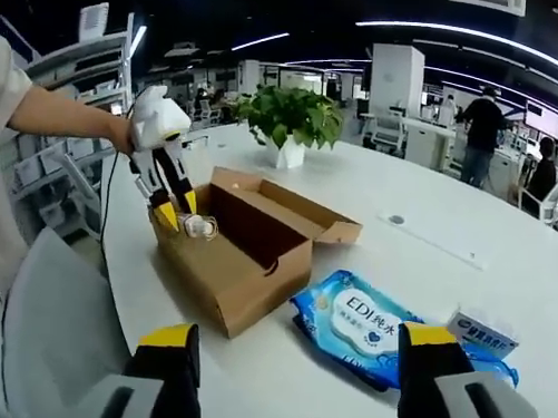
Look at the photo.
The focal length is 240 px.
Estimate how far the potted plant @ (x=296, y=127) lies from the blue wet-wipe pack @ (x=369, y=323) in the physical scene.
~61.9 cm
Would you say the potted plant @ (x=296, y=127) or the bottle @ (x=198, y=225) is farther from the camera?
The potted plant
Length of the straight line joining the white carton @ (x=481, y=334) and the spot at pixel (x=423, y=57)?
~655.1 cm
As seen in the photo, which lies farther from the camera: the white table @ (x=306, y=407) or the blue wet-wipe pack @ (x=369, y=323)?
The blue wet-wipe pack
Between the white carton @ (x=481, y=334) and the spot at pixel (x=423, y=57), which is at greater depth?
The spot at pixel (x=423, y=57)
If I'm looking through this camera, how far away is the spot at pixel (x=263, y=283)?
~27.1 cm
Need depth of the spot at pixel (x=293, y=410) from the camera.
~18.3 cm
